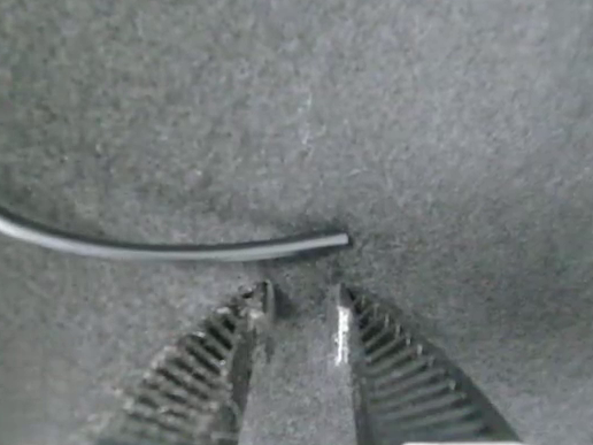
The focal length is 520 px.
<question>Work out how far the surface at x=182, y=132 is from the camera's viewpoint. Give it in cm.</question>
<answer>Approx. 12.6 centimeters.</answer>
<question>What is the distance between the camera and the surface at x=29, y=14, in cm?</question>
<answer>Approx. 10.3 centimeters.</answer>
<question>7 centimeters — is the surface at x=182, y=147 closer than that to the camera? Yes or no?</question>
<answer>No.</answer>
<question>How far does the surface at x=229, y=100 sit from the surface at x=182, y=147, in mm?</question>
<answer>Approx. 17 millimeters.</answer>
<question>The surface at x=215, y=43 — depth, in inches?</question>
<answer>Approx. 4.7 inches.</answer>
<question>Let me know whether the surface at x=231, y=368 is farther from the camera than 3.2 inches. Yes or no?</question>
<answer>Yes.</answer>
